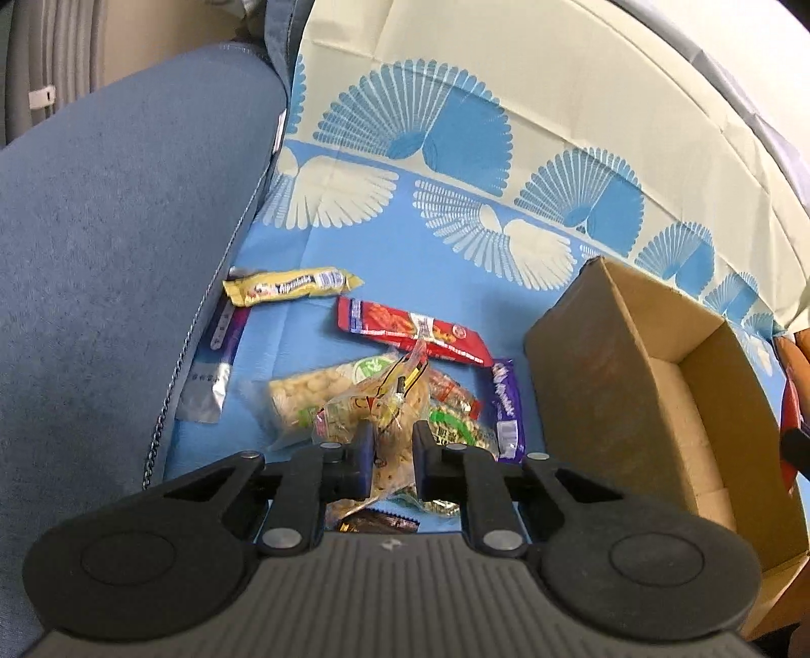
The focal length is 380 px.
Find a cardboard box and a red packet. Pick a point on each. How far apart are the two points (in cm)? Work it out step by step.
Cardboard box: pixel (651, 396), depth ≈ 21.1 cm
Red packet: pixel (389, 325), depth ≈ 32.5 cm
Offset in the image plane ≈ 18.6 cm
Depth offset = 32.5 - 21.1 = 11.4 cm
Straight-line distance = sqrt(offset in the image plane^2 + depth offset^2) = sqrt(18.6^2 + 11.4^2) = 21.8 cm
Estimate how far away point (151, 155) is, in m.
0.17
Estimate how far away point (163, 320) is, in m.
0.18
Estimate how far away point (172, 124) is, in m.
0.20
